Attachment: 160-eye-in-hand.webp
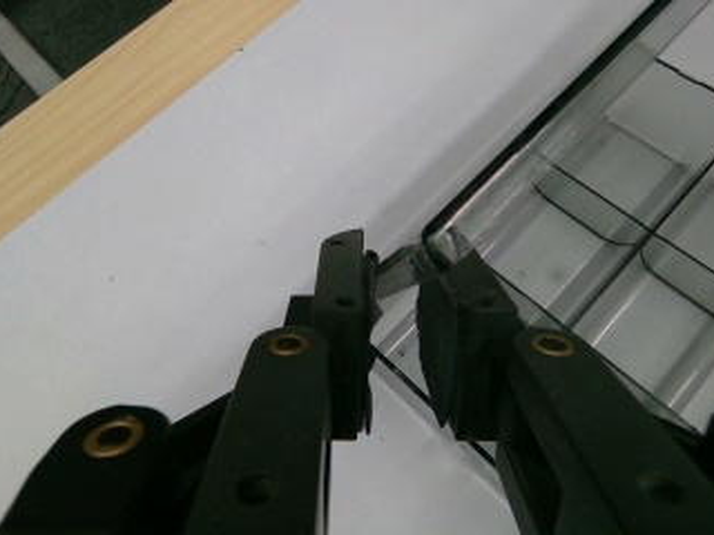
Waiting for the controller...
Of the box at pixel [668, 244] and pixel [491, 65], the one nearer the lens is the box at pixel [668, 244].
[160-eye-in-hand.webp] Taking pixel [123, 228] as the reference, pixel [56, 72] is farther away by 949 mm.
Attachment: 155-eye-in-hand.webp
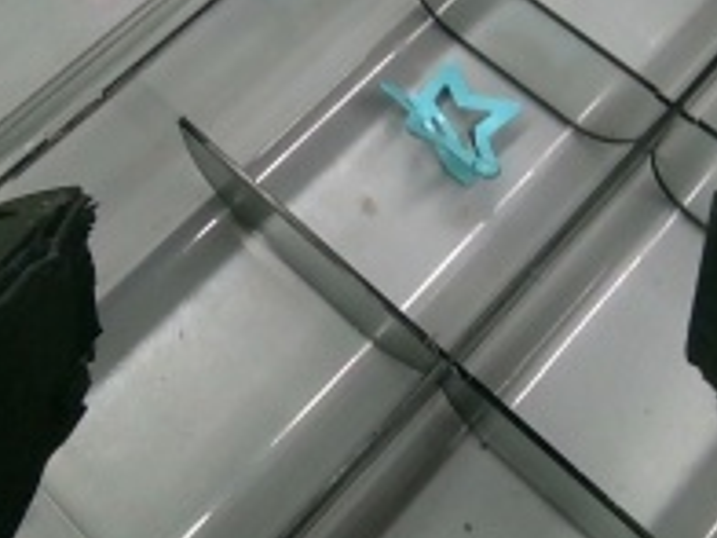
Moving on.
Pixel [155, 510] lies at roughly 137 mm from the camera.
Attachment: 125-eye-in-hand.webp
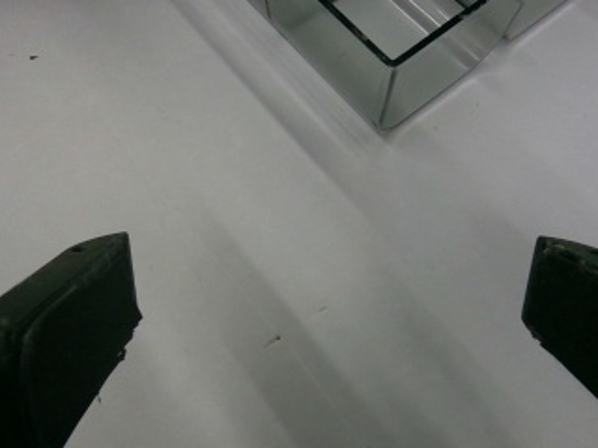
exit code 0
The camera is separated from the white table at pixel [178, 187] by 148 mm.
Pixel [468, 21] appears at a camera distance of 111 mm.
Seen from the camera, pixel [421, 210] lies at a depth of 141 mm.
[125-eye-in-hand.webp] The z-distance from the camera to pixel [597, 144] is 144 mm.
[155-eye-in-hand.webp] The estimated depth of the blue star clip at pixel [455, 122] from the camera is 159 mm.
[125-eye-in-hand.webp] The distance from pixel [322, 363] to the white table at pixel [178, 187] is 80 mm.
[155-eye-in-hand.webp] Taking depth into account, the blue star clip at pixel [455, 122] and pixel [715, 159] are 48 mm apart.
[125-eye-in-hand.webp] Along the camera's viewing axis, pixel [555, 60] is 154 mm out.
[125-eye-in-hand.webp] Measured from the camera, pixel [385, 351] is 129 mm away.
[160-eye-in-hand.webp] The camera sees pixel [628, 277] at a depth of 221 mm.
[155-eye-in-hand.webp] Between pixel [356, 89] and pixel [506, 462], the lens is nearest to pixel [506, 462].
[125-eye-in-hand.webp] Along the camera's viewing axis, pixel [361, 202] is 143 mm out.
